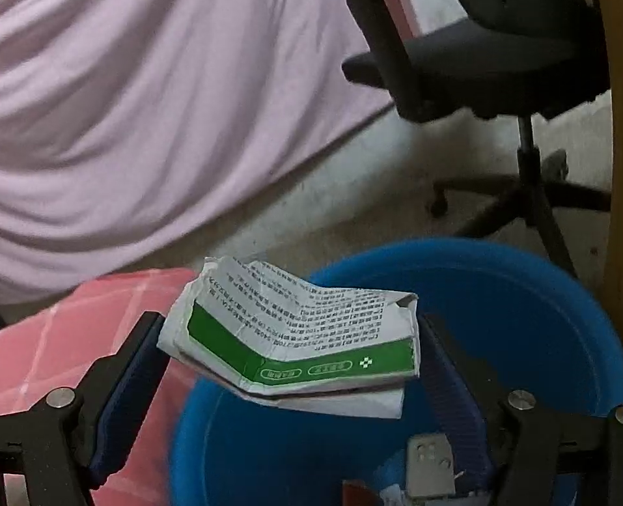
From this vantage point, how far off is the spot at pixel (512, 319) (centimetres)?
Around 25.0 centimetres.
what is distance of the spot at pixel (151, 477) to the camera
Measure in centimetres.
18.6 centimetres or so.
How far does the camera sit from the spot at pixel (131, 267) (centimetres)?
Around 116.8 centimetres.
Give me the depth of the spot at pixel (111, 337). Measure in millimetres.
Approximately 279 millimetres.
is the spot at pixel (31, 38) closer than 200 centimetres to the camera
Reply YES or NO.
YES.
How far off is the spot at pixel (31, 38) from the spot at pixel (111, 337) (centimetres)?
It comes to 94.9 centimetres.
